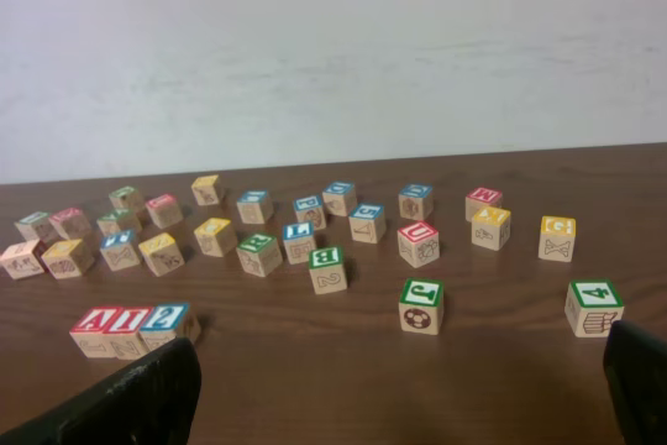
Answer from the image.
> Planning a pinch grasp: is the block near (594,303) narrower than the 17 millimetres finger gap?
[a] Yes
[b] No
[b]
